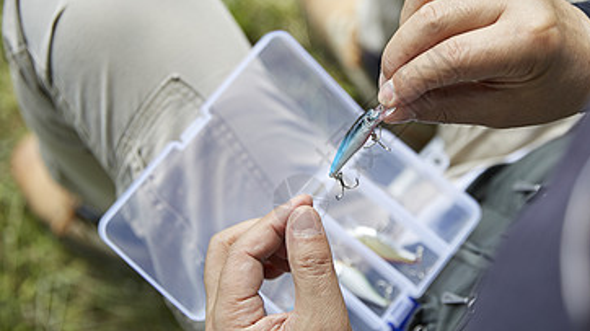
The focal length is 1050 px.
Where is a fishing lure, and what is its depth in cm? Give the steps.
Pixel: (357, 142)
Endpoints: (336, 198), (380, 105)
Size in the image = √((380 - 336)² + (198 - 105)²) = 103 px
True size ≈ 5.9 cm
Depth = focal length × true size / size in the image = 1050 × 5.9 / 103 = 60.1 cm
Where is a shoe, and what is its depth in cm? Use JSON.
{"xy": [336, 8], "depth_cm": 94.1}
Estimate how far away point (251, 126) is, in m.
0.669
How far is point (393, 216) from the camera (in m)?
0.687
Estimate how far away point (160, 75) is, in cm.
65.6
